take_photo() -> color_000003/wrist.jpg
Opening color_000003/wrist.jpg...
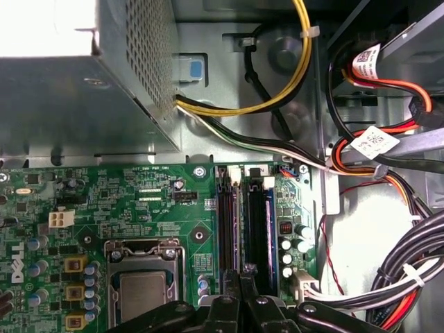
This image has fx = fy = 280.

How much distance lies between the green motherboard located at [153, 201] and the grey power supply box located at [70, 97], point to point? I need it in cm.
12.3
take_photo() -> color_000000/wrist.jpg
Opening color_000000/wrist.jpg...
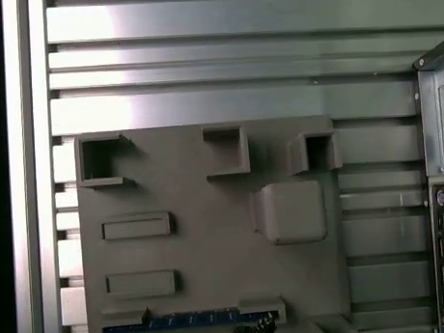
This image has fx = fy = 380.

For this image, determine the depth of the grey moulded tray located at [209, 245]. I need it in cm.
31.2
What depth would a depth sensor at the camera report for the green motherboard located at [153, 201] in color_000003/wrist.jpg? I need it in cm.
18.8
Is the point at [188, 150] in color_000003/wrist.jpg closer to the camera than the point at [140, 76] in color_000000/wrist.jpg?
yes
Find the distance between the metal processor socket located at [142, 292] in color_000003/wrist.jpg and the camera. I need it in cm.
17.9
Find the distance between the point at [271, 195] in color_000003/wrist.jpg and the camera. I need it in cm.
17.2
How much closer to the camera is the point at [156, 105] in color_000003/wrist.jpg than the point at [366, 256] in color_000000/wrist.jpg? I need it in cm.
21.6
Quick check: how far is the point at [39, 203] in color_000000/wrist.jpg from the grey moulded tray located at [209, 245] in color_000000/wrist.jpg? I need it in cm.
14.7
